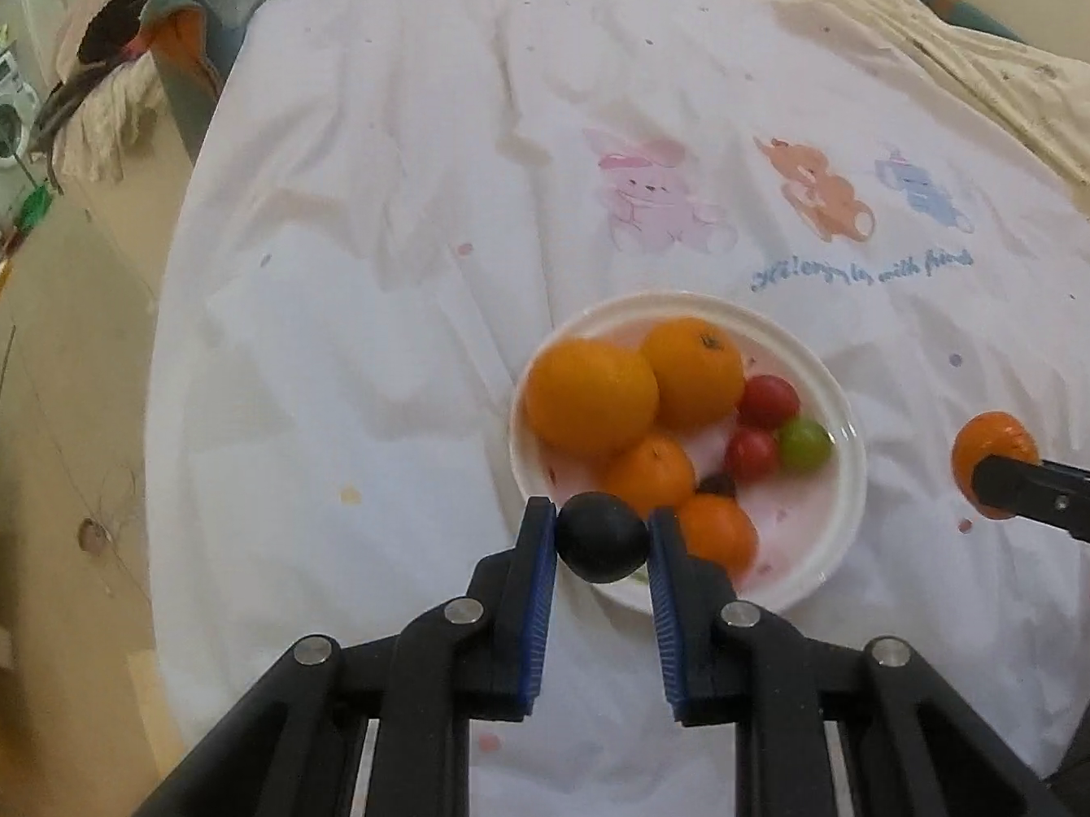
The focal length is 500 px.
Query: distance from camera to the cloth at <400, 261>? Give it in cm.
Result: 29.6cm.
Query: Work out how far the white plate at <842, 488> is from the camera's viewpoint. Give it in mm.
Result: 254mm.
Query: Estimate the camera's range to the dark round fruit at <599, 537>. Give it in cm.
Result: 11.2cm.
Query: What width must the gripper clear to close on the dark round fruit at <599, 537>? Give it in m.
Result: 0.023m.
